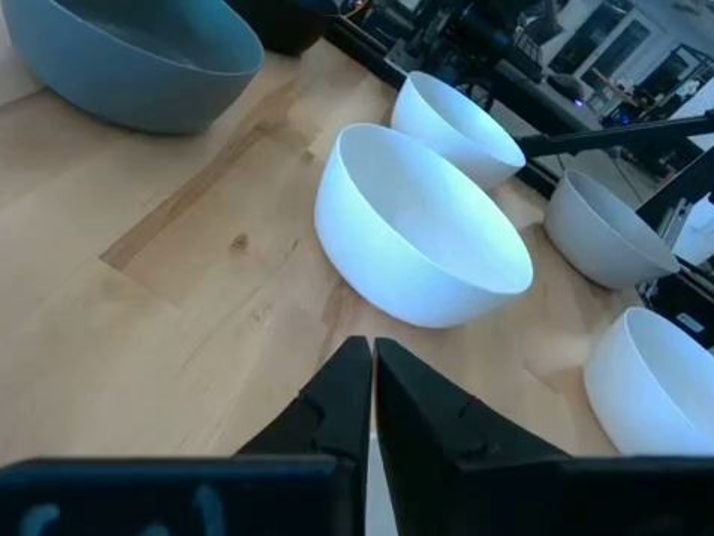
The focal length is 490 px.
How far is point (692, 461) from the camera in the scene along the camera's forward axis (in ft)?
0.119

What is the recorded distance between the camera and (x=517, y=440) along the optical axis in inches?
2.44

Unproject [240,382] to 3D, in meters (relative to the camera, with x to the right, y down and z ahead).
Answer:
(-0.045, 0.044, 0.184)

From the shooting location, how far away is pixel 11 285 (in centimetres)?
15.7

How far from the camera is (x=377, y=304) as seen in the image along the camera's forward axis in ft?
0.837

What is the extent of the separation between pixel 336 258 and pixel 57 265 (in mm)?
131

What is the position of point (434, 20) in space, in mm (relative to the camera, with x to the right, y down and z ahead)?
(103, -332, 656)

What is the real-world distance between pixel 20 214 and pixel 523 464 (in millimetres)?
196

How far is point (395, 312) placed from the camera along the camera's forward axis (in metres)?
0.257

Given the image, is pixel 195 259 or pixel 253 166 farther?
pixel 253 166

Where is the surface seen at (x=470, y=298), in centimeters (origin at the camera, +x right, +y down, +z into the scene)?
(5.7, 1.5, 24.8)

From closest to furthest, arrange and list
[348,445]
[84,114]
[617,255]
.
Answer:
1. [348,445]
2. [84,114]
3. [617,255]

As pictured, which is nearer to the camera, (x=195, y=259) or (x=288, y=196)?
(x=195, y=259)

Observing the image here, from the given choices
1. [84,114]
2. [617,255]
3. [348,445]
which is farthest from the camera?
[617,255]

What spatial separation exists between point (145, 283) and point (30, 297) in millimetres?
40

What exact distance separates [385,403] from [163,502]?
5.6 cm

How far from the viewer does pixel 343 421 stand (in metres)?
0.065

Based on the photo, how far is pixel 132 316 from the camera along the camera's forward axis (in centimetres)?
17.6

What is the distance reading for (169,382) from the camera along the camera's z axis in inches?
6.64

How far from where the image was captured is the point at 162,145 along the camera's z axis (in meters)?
0.239

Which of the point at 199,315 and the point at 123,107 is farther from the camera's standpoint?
the point at 123,107

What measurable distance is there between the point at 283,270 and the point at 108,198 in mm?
84

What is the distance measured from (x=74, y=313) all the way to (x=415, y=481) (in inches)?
5.62
